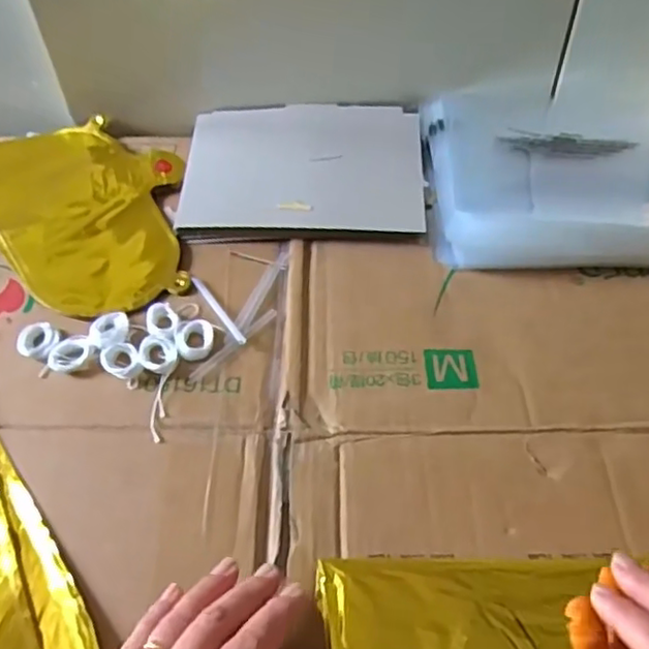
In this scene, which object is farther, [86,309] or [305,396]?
[86,309]

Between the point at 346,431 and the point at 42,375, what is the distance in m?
0.209

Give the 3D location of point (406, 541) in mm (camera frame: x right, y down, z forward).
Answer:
(46, 121, 371)

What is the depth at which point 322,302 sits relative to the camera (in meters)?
0.488

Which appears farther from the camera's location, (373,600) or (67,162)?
(67,162)

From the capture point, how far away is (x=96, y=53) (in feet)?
2.072

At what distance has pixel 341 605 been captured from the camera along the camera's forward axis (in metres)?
0.336

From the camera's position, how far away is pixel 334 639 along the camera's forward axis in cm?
32.9

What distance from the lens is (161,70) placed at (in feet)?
2.248

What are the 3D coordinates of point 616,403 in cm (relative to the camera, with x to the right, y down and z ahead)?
(18.7, 5.1, 42.5)

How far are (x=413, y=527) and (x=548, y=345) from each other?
16.4 centimetres

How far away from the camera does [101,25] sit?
0.624 meters

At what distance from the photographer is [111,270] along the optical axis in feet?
1.681

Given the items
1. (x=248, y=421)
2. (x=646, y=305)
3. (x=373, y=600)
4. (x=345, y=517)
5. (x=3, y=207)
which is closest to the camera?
(x=373, y=600)

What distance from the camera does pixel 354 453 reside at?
405 mm

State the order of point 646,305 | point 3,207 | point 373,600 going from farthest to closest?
point 3,207
point 646,305
point 373,600

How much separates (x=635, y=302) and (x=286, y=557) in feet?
1.012

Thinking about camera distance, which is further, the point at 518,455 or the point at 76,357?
the point at 76,357

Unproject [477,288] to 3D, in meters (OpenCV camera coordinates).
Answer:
(0.114, -0.027, 0.496)

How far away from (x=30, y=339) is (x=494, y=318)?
12.86 inches

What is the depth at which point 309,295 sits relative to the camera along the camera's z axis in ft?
1.624

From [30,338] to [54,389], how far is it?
46 millimetres

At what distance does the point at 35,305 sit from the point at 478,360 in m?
0.326
